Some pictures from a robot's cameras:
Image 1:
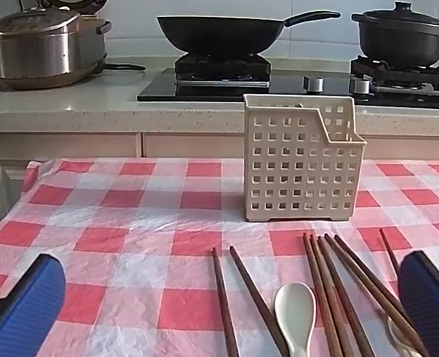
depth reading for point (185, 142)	27.9 in.
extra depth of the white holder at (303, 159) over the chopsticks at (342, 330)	6.2 in.
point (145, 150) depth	28.3 in.
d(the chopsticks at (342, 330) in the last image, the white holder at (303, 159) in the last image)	8.7 in.
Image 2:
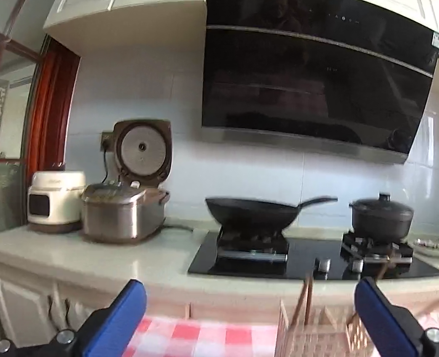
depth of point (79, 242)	29.8 in.
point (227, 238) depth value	29.3 in.
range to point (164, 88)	44.3 in.
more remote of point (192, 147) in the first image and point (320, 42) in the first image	Point (320, 42) in the first image.
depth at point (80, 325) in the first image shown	12.8 in.
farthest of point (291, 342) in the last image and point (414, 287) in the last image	Point (414, 287) in the last image.
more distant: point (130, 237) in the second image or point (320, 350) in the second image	Point (130, 237) in the second image.
